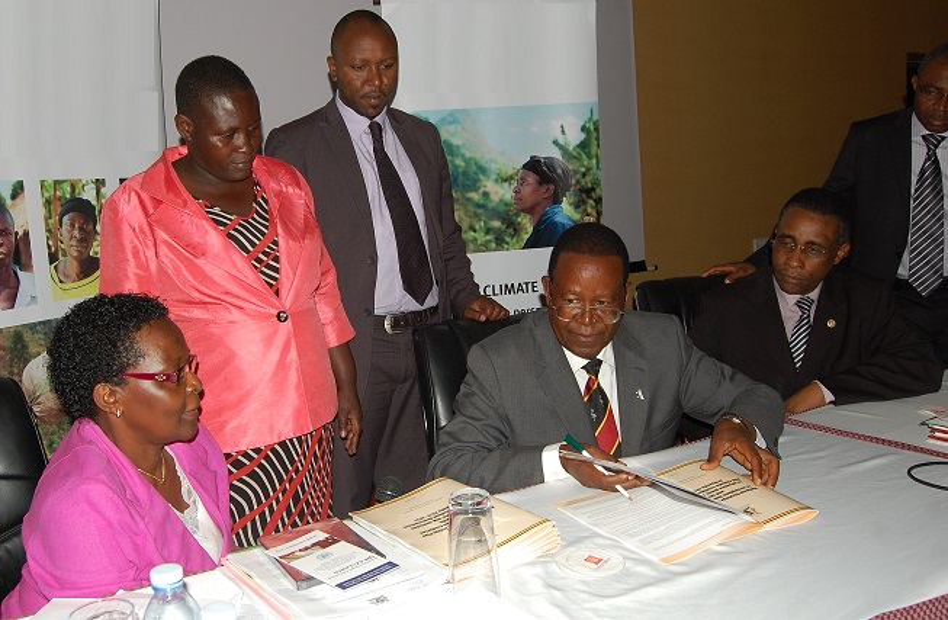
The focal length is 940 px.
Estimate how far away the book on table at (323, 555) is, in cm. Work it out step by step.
Edges: (263, 541), (398, 569)
True size: about 24.6 cm
Size in the image = sqrt((398 - 263)^2 + (569 - 541)^2) = 138 px
Distance = focal length * true size / size in the image = 940 * 24.6 / 138 = 167.6 cm
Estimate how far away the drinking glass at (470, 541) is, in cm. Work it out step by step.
Edges: (465, 487), (471, 590)
True size: about 17.6 cm
Size in the image = sqrt((471 - 465)^2 + (590 - 487)^2) = 103 px
Distance = focal length * true size / size in the image = 940 * 17.6 / 103 = 160.6 cm
